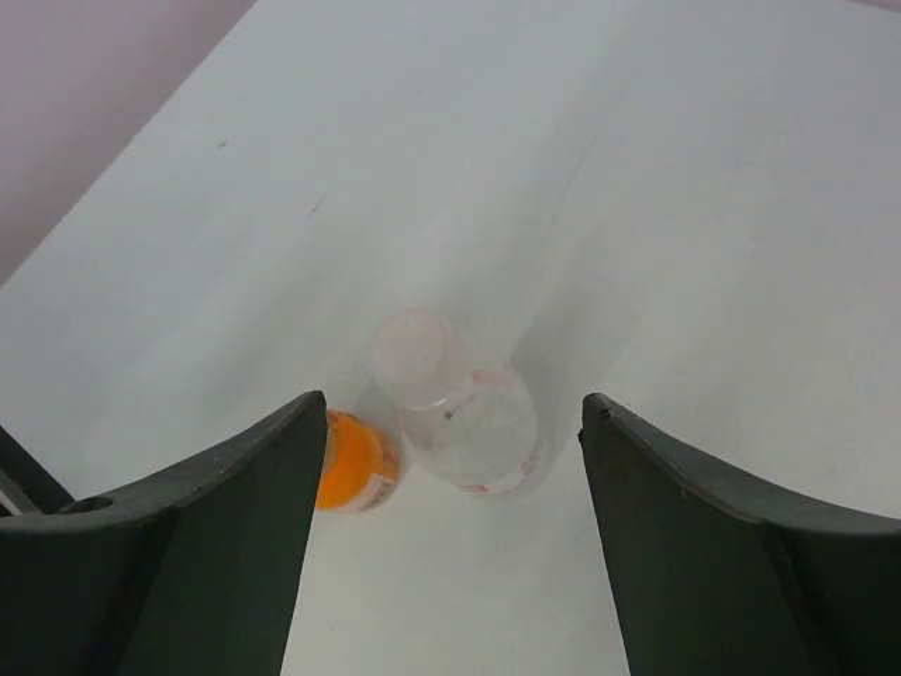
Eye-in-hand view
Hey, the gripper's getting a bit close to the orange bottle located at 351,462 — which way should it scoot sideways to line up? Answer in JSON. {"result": "left"}
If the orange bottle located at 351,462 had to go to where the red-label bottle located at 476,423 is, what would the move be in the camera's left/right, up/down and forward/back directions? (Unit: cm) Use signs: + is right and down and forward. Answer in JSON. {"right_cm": 7.0, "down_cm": -3.6, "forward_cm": -8.8}
